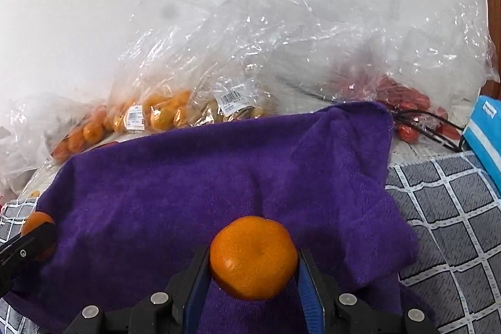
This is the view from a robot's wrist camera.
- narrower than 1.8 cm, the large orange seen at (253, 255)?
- no
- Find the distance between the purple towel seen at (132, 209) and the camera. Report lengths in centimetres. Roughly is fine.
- 21 cm
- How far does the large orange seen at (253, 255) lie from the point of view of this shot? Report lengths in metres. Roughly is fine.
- 0.10 m
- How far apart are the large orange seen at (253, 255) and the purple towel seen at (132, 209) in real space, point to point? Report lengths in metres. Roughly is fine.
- 0.16 m
